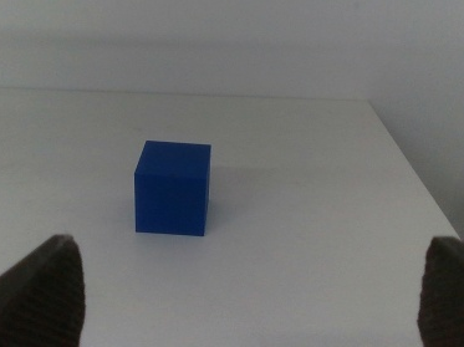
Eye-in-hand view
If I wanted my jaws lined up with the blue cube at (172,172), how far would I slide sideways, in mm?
46 millimetres left
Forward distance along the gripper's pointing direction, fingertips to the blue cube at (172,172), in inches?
About 10.2 inches
